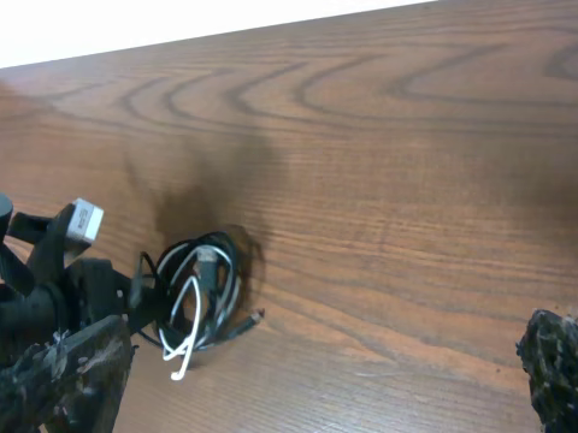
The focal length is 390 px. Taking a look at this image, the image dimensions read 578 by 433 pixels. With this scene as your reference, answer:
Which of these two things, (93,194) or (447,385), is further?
(93,194)

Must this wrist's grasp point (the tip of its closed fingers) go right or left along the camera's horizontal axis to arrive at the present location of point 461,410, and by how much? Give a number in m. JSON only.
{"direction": "right", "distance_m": 0.109}

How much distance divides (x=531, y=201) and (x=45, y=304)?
367mm

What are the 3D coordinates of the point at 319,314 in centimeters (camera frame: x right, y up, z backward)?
(2.6, -8.2, -32.6)

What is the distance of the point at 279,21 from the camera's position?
478 mm

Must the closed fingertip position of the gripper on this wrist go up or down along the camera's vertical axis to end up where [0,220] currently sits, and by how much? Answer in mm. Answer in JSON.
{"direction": "up", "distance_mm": 32}

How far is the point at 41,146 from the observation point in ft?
2.098

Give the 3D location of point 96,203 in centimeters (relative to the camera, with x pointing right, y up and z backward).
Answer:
(-24.5, 1.6, -52.0)

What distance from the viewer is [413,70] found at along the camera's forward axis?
367 mm

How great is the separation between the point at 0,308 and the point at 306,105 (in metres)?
0.310

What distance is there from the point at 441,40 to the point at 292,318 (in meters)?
0.297

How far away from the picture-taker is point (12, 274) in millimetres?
269

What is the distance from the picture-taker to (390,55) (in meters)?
0.386

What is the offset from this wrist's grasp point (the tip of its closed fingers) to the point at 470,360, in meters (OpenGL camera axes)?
(0.119, -0.066, -0.167)

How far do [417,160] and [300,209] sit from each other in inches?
4.56

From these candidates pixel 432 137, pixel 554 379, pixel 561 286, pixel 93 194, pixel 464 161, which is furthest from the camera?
pixel 93 194

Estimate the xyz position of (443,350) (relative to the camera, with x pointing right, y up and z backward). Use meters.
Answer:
(0.111, -0.096, -0.272)

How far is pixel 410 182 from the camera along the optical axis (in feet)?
1.079

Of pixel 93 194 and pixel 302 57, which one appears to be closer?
pixel 302 57

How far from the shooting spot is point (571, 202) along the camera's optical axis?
26.5 centimetres

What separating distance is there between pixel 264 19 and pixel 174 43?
161 mm

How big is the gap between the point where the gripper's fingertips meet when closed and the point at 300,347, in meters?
0.241

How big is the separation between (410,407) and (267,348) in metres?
0.125

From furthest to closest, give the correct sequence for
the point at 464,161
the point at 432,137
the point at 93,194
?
the point at 93,194
the point at 432,137
the point at 464,161

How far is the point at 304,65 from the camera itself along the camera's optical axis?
437 millimetres

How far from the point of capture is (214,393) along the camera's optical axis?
34.6 cm

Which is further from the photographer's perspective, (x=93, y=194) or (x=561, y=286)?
(x=93, y=194)
